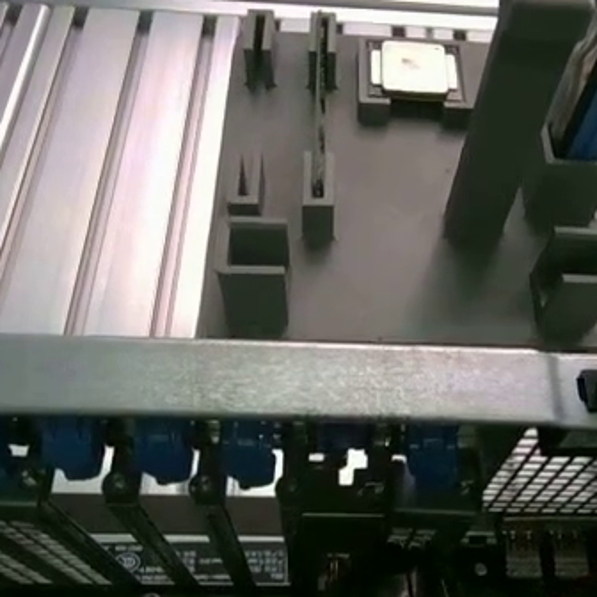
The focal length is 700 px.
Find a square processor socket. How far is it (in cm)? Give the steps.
Location: (411, 70)
Edge pixels: (372, 70), (455, 70)
Size in the image = 455 - 372 = 83 px
Actual size ~ 4.9 cm
Distance = focal length * actual size / size in the image = 700 * 4.9 / 83 = 41.3 cm
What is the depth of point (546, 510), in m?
0.24
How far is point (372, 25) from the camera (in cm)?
44.8
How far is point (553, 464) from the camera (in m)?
0.20
